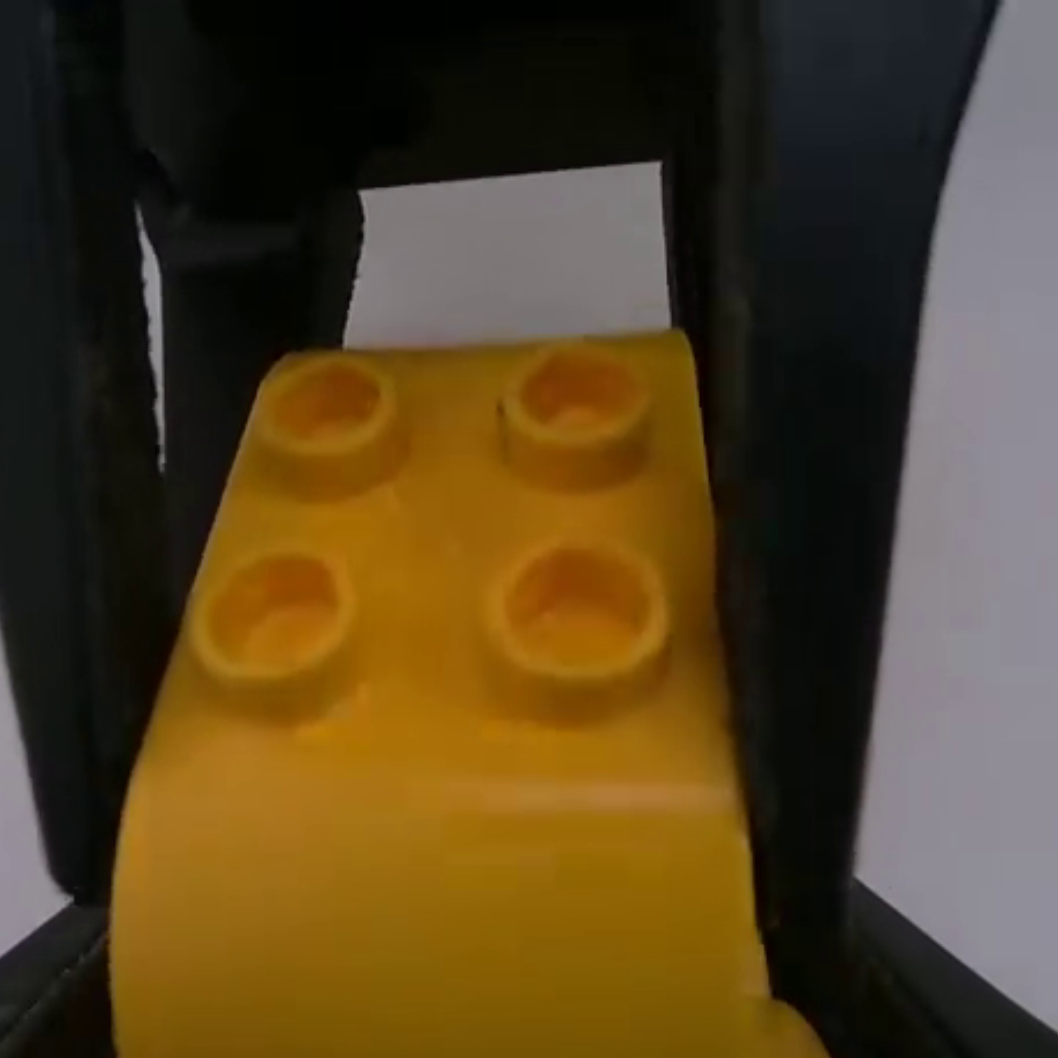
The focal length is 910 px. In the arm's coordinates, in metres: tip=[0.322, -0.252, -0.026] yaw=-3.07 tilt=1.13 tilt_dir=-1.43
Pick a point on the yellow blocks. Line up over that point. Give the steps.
Yellow blocks: pixel (445, 765)
Where the gripper would land: (469, 892)
Gap right in the image ~ 0.006 m (as if seen from straight overhead; perspective puts the point's pixel left of the landing spot)
Gap up in the image ~ -0.010 m (as if seen from straight overhead; perspective puts the point's pixel above the landing spot)
Image right, in the arm's axes = (cos(yaw), sin(yaw)) = (cos(-3.07), sin(-3.07)) = (-0.997, -0.072)
Image up, in the arm's axes = (-sin(yaw), cos(yaw)) = (0.072, -0.997)
Move = gap right * image right + gap up * image up = 0.006 * (-0.997, -0.072) + (-0.010) * (0.072, -0.997) = (-0.007, 0.010) m
New position = tip + move = (0.322, -0.252) + (-0.007, 0.010) = (0.315, -0.242) m
Length of the move = sqrt((-0.007)**2 + 0.010**2) = 0.012 m
Lined up before moving (within 0.02 m)? 0.012 < 0.02, so yes
